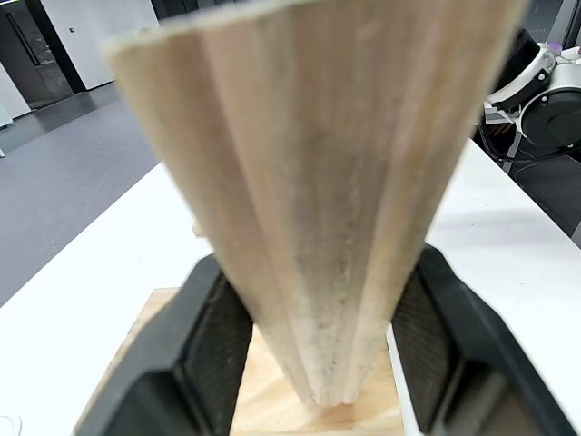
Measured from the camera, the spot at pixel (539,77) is 25.8 cm away.
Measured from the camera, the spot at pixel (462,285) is 6.2 cm away.
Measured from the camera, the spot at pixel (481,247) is 30.5 cm away.
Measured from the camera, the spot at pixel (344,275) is 6.0 cm away.
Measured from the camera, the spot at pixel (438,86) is 4.0 cm away.
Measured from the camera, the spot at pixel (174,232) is 37.4 cm away.
